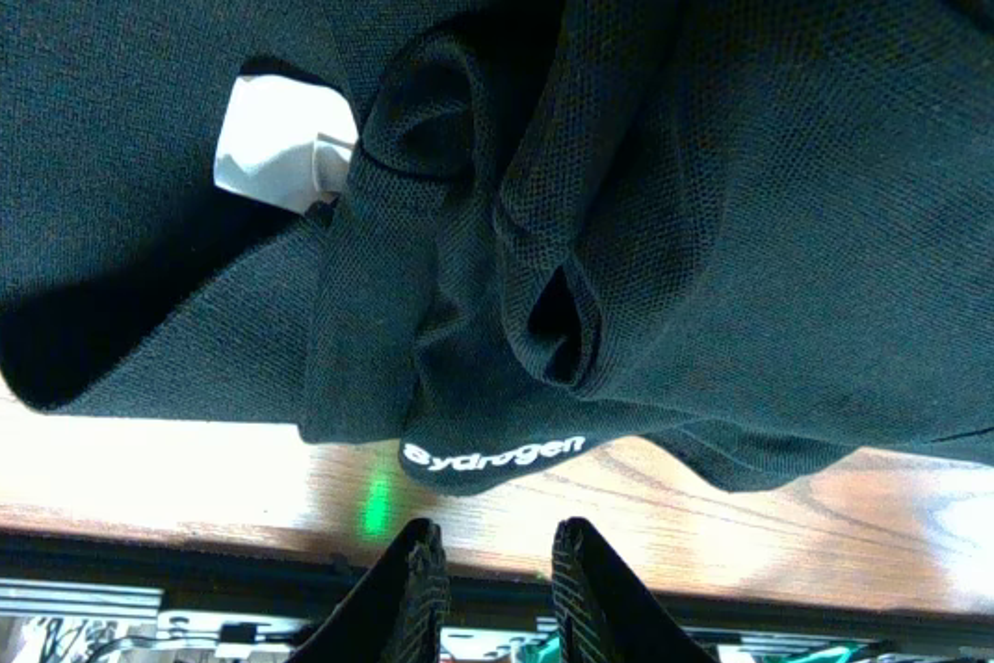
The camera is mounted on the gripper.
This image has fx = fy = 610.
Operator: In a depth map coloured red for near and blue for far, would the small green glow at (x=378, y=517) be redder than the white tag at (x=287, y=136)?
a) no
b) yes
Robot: a
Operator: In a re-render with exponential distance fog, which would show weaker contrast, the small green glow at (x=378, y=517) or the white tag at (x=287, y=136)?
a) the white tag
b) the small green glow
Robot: b
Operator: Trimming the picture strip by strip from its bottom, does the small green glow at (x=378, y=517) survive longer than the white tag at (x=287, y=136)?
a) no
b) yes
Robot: a
